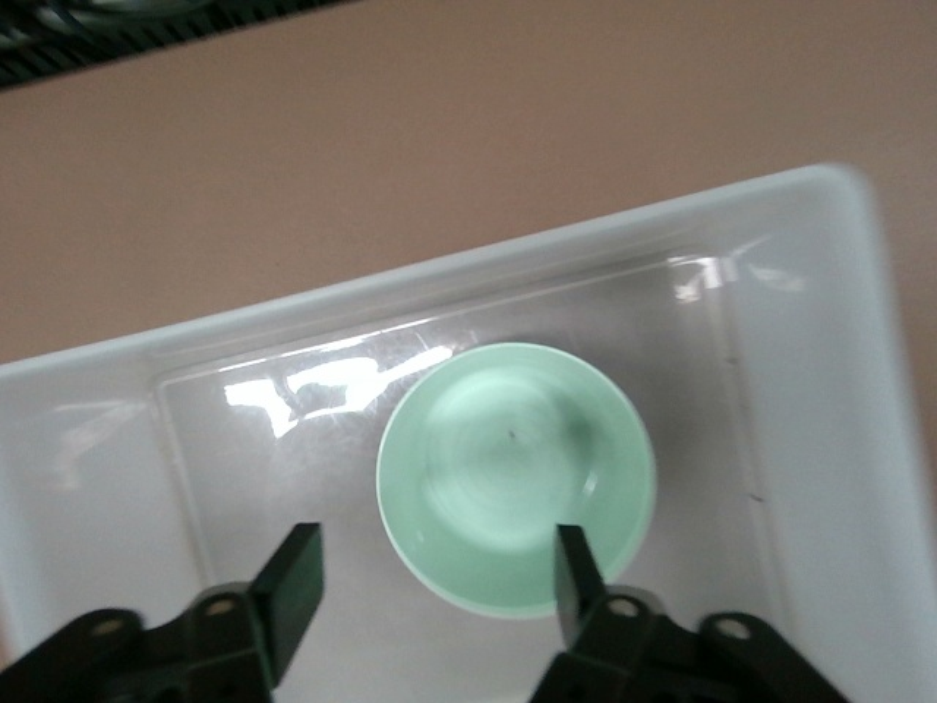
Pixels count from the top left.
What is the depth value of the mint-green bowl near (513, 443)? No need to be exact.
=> About 12 inches
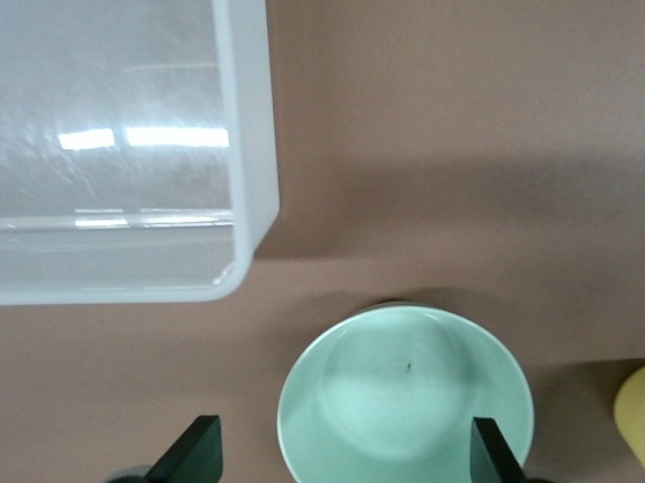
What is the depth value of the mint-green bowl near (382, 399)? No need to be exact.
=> About 10 inches
